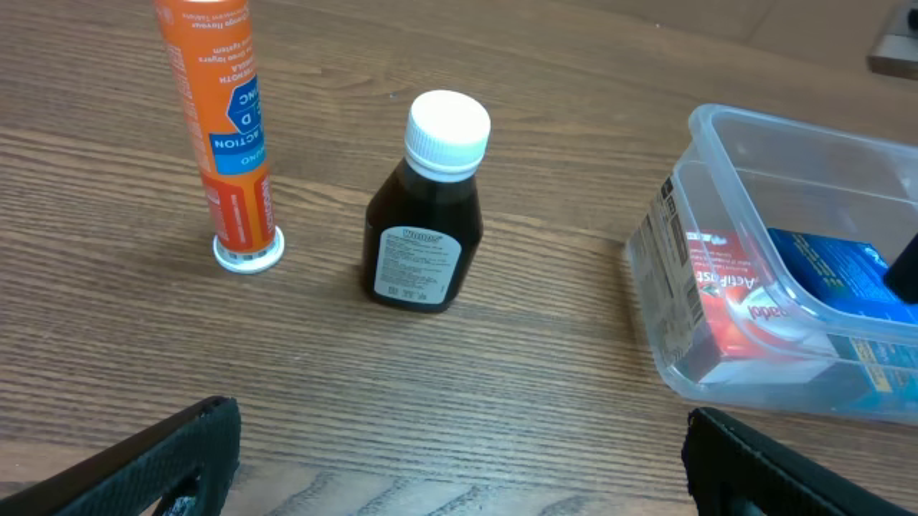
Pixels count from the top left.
Which way should the gripper drift, right or left, to bump into the orange tube?

left

In standard pixel coordinates, does the white cap at pixel 448,131 have a smaller x-coordinate than the orange tube?

no

In a top-to-bottom list of what's in the photo, would the white cap at pixel 448,131 be placed after the orange tube?

yes

Would it be wrong to say the container at pixel 756,349 is in the left half of the picture?

yes

